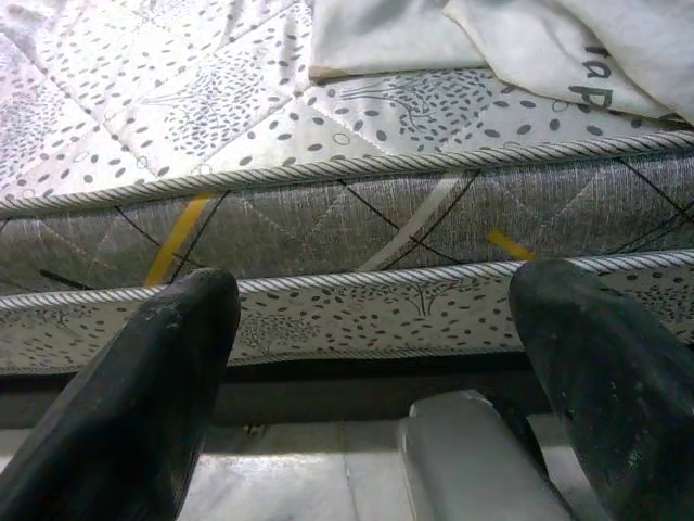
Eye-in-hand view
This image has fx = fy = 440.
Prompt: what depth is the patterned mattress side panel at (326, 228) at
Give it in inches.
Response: 9.9 in.

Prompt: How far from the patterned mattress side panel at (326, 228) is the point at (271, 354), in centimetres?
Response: 16.9 cm.

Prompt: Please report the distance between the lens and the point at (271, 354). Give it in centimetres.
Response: 37.9 cm.

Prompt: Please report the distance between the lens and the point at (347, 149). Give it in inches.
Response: 9.8 in.

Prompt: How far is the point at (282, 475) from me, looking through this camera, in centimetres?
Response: 53.9 cm.

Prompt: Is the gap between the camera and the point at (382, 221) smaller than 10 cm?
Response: No.

